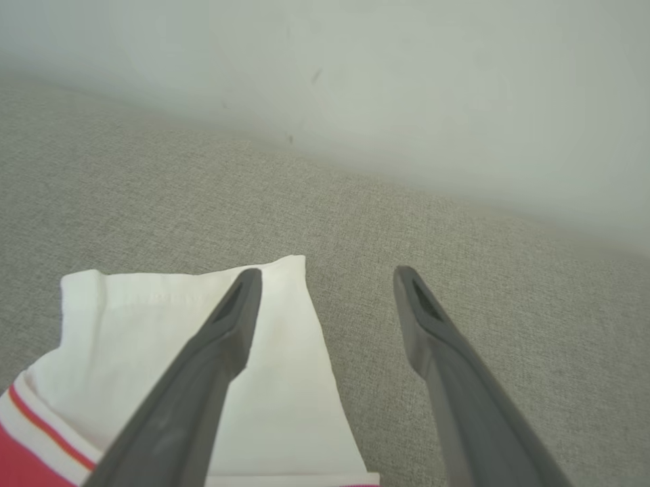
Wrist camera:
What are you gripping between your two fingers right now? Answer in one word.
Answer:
Nothing
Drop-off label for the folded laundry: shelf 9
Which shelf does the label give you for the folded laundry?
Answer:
The label says the folded laundry goes on shelf 9.
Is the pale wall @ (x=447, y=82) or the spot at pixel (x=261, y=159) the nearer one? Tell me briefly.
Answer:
Going with the spot at pixel (x=261, y=159).
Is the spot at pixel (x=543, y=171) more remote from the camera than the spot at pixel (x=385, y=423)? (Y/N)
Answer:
Y
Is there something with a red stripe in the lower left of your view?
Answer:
Yes, there is a red stripe on white in the lower left.
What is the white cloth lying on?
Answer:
A grey woven surface
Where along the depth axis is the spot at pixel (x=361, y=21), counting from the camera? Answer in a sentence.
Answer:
It's about 33.1 cm away.
